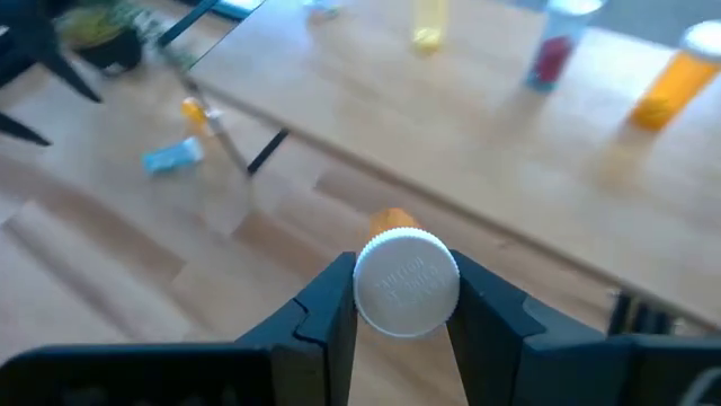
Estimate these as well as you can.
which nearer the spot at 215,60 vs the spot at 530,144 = spot at 530,144
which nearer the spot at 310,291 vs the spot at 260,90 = spot at 310,291
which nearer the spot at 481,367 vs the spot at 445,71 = spot at 481,367
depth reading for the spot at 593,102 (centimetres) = 25.2
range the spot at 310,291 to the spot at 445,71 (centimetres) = 24.5
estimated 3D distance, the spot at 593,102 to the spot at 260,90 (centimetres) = 24.4
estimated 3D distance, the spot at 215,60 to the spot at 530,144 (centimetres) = 25.9
